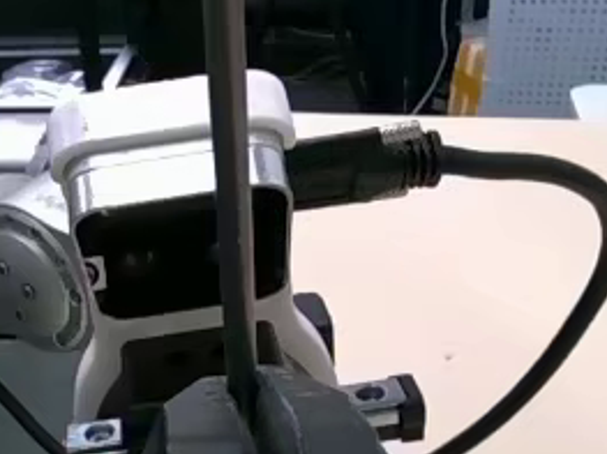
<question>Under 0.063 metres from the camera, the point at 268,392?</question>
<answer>no</answer>
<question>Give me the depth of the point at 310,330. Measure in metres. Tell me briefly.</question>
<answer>Approximately 0.205 metres.</answer>
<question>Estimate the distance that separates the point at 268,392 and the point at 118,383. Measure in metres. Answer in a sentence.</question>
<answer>The distance is about 0.118 metres.</answer>
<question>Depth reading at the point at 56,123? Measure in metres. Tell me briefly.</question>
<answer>Looks like 0.194 metres.</answer>
